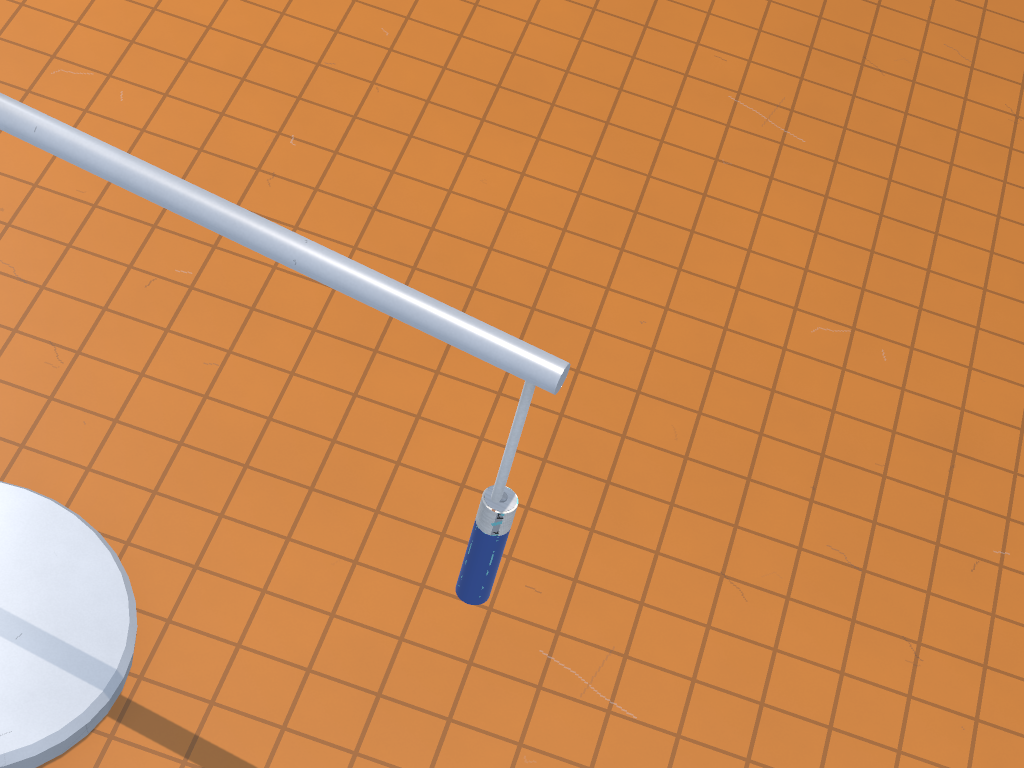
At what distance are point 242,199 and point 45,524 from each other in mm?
214

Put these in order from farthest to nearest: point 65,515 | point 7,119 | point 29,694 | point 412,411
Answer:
point 412,411, point 65,515, point 29,694, point 7,119

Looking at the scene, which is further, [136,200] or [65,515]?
[136,200]

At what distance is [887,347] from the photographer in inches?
39.88

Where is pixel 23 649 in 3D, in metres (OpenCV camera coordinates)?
(-0.173, 0.094, 0.798)

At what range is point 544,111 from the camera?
107.8cm

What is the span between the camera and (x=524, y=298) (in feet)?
3.243

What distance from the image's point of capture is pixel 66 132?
62.0 cm

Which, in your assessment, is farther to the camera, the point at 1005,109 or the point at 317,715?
the point at 1005,109

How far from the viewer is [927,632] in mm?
904

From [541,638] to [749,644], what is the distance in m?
0.084

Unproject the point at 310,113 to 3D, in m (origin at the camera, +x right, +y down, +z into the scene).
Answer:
(-0.093, -0.125, 1.044)

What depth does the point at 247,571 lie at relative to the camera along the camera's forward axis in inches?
33.80

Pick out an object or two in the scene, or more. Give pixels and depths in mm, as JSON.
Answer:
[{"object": "battery", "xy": [486, 546], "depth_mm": 646}]

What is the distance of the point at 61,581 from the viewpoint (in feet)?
2.695

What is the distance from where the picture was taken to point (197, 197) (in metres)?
0.612

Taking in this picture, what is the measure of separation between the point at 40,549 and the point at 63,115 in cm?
25.7

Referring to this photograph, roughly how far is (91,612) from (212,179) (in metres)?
0.255
